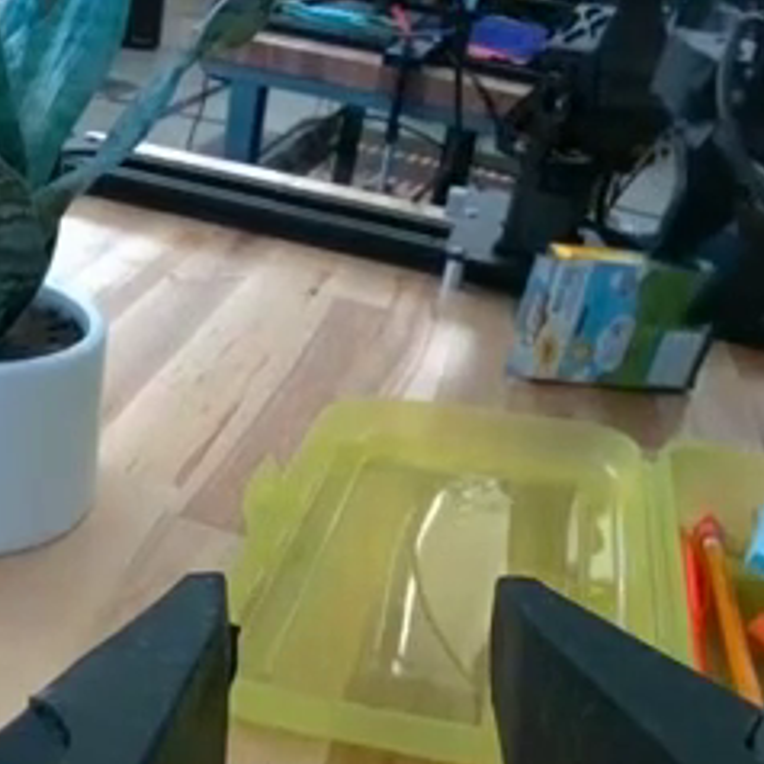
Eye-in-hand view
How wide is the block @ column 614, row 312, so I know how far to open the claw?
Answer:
10.8 centimetres
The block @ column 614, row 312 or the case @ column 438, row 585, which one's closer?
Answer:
the case
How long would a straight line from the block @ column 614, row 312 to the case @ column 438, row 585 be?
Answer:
24.3 centimetres
